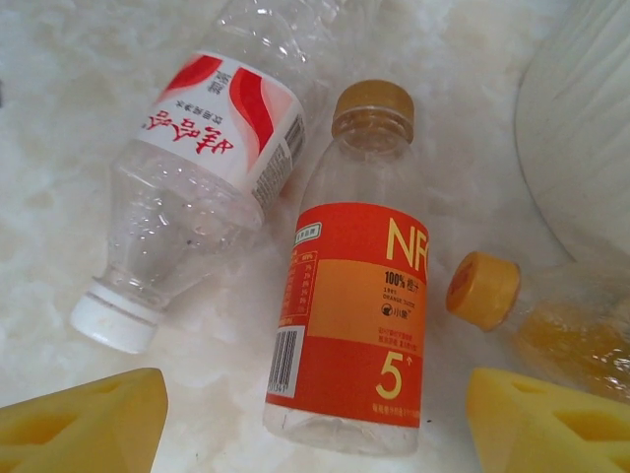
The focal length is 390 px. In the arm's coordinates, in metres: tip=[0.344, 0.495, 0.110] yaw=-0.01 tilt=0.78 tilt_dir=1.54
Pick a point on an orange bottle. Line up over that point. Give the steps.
Orange bottle: pixel (359, 316)
Spot straight below the gripper: (314, 383)
Gap right in the image ≈ 0.015 m
Gap up in the image ≈ 0.021 m
Image right, in the arm's axes = (cos(yaw), sin(yaw)) = (cos(-0.01), sin(-0.01)) = (1.000, -0.010)
Image up, in the arm's axes = (-sin(yaw), cos(yaw)) = (0.010, 1.000)
Move = gap right × image right + gap up × image up = 0.015 × (1.000, -0.010) + 0.021 × (0.010, 1.000) = (0.015, 0.021) m
New position = tip + move = (0.344, 0.495) + (0.015, 0.021) = (0.359, 0.516) m
Distance to move = √(0.015² + 0.021²) = 0.026 m
Lined up before moving (within 0.02 m)? 0.026 ≥ 0.02, so no
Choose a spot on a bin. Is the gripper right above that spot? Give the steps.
Bin: pixel (591, 118)
Spot straight below the gripper: (314, 383)
Gap right in the image ≈ 0.120 m
Gap up in the image ≈ 0.106 m
Image right, in the arm's axes = (cos(yaw), sin(yaw)) = (cos(-0.01), sin(-0.01)) = (1.000, -0.010)
Image up, in the arm's axes = (-sin(yaw), cos(yaw)) = (0.010, 1.000)
Move = gap right × image right + gap up × image up = 0.120 × (1.000, -0.010) + 0.106 × (0.010, 1.000) = (0.121, 0.105) m
New position = tip + move = (0.344, 0.495) + (0.121, 0.105) = (0.465, 0.600) m
Distance to move = √(0.121² + 0.105²) = 0.160 m
Lined up (within 0.02 m)? 0.160 ≥ 0.02, so no
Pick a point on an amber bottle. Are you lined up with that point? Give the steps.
Amber bottle: pixel (566, 335)
Spot straight below the gripper: (314, 383)
Gap right in the image ≈ 0.102 m
Gap up in the image ≈ 0.016 m
Image right, in the arm's axes = (cos(yaw), sin(yaw)) = (cos(-0.01), sin(-0.01)) = (1.000, -0.010)
Image up, in the arm's axes = (-sin(yaw), cos(yaw)) = (0.010, 1.000)
Move = gap right × image right + gap up × image up = 0.102 × (1.000, -0.010) + 0.016 × (0.010, 1.000) = (0.102, 0.015) m
New position = tip + move = (0.344, 0.495) + (0.102, 0.015) = (0.446, 0.510) m
Distance to move = √(0.102² + 0.015²) = 0.103 m
Lined up (within 0.02 m)? 0.103 ≥ 0.02, so no
